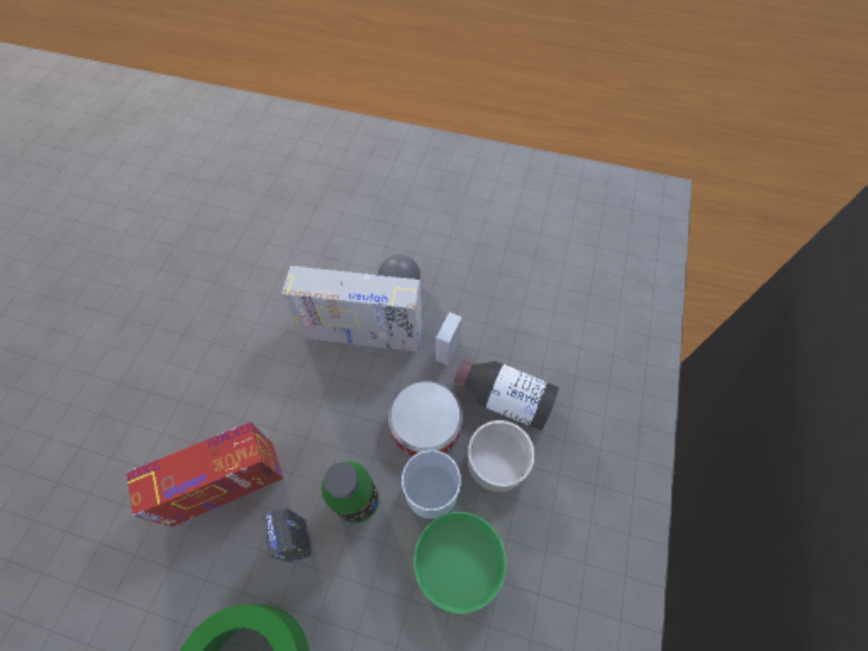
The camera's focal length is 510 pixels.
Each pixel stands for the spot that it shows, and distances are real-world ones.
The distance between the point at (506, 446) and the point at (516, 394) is 6.8 cm.
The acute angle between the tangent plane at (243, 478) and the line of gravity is 1 degree.
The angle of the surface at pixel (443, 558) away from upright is 90 degrees.
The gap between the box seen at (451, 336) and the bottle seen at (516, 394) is 1.9 cm.
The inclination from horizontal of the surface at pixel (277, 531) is 0 degrees.
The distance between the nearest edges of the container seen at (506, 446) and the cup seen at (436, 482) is 1.8 cm.
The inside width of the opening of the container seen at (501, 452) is 6.6 cm.
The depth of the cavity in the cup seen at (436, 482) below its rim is 6.3 cm.
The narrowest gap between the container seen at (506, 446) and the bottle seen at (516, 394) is 1.0 cm.
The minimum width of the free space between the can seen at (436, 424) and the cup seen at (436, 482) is 0.7 cm.
